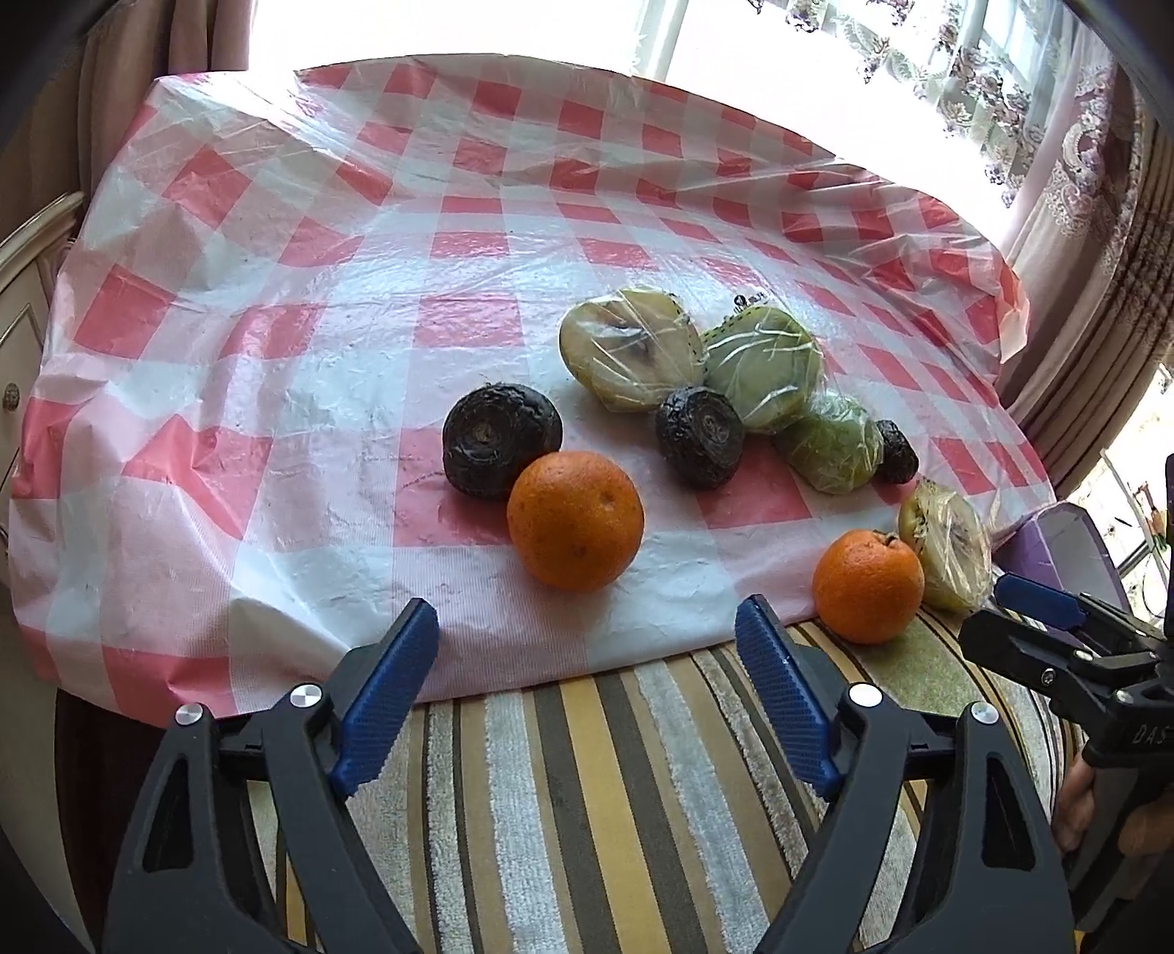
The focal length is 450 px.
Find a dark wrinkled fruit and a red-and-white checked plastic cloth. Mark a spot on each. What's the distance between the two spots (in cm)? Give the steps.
Dark wrinkled fruit: pixel (499, 428), depth ~ 14.5 cm
Red-and-white checked plastic cloth: pixel (299, 266), depth ~ 23.5 cm
Gap across the image ~ 21.4 cm
Depth gap = 23.5 - 14.5 = 9.0 cm
Straight-line distance = sqrt(gap across the image**2 + depth gap**2) = sqrt(21.4**2 + 9.0**2) = 23.2 cm
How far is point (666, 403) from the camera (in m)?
0.172
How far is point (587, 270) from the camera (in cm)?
28.9
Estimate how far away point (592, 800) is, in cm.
9.6
